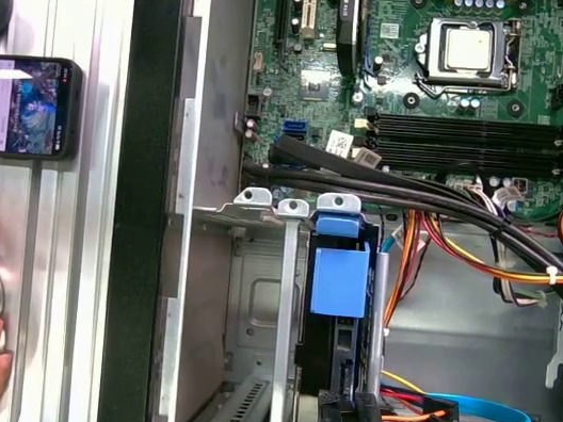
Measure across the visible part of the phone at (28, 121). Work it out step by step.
True span ≈ 8.0 cm
Edges: (27, 158), (32, 57)
Span in pixels = √((32 - 27)² + (158 - 57)²) = 101 px
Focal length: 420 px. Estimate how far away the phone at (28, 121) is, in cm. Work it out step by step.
Distance = focal length · true span / span in pixels = 420 · 8.0 / 101 = 33.3 cm
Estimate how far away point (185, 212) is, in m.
0.160
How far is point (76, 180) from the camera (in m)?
0.339
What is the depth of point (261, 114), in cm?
31.1
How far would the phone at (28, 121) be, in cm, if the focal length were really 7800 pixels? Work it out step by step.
Distance = focal length · true span / span in pixels = 7800 · 8.0 / 101 = 617.8 cm
